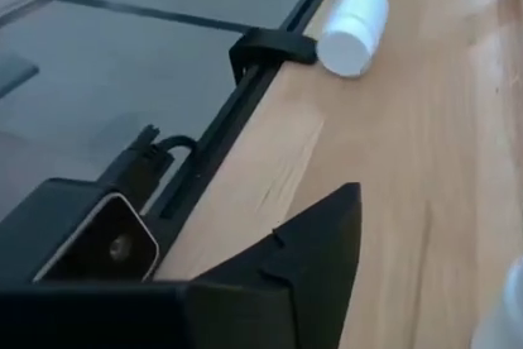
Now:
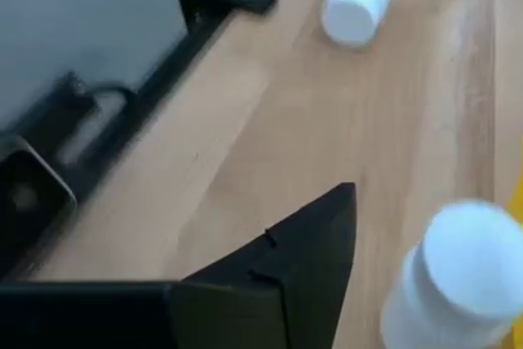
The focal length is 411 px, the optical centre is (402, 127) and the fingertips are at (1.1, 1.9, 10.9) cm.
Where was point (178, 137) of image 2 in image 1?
[244, 182]
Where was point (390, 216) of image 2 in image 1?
[464, 243]
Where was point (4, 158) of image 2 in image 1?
[101, 206]
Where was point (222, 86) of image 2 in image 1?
[280, 131]
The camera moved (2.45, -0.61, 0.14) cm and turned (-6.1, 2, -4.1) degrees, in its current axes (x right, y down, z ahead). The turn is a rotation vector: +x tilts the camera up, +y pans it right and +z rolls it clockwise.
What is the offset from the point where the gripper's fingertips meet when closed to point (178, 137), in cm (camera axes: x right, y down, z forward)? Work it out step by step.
In image 1: (244, 182)
Lens distortion: small
Without the rotation = (244, 182) rotated by (6.1, -2, 4.1) degrees = (226, 126)
Parallax in x = 226 − 178 = 48 px
Pixels from centre = 226 − 402 = -176 px
Depth = (focal length × move right − pixels from centre × move ahead) ÷ parallax = (411 × 2.45 − (-176) × 0.14) ÷ 48 = (1006.95 − (-24.64)) ÷ 48 = 1031.59 ÷ 48 = 21.5 cm
Right of the camera = (x − centre x) × depth ÷ focal length = (178 − 402) × 21.5 ÷ 411 = -11.7 cm
Down from the camera = (y − centre y) × depth ÷ focal length = (137 − 127) × 21.5 ÷ 411 = 0.5 cm
From the fingertips = (right, down, depth) − fingertips = (-11.7, 0.5, 21.5) − (1.1, 1.9, 10.9) = (-12.8, -1.4, 10.6) cm
Would the fingertips close on that exact spot? no
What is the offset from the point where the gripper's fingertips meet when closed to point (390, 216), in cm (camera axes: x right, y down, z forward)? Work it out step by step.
In image 1: (464, 243)
Lens distortion: small
Without the rotation = (464, 243) rotated by (6.1, -2, 4.1) degrees = (441, 200)
Parallax in x = 441 − 390 = 51 px
Pixels from centre = 441 − 402 = 39 px
Depth = (focal length × move right − pixels from centre × move ahead) ÷ parallax = (411 × 2.45 − 39 × 0.14) ÷ 51 = (1006.95 − 5.46) ÷ 51 = 1001.49 ÷ 51 = 19.6 cm
Right of the camera = (x − centre x) × depth ÷ focal length = (390 − 402) × 19.6 ÷ 411 = -0.6 cm
Down from the camera = (y − centre y) × depth ÷ focal length = (216 − 127) × 19.6 ÷ 411 = 4.2 cm
From the fingertips = (right, down, depth) − fingertips = (-0.6, 4.2, 19.6) − (1.1, 1.9, 10.9) = (-1.7, 2.3, 8.7) cm
Would the fingertips close on that exact spot? no
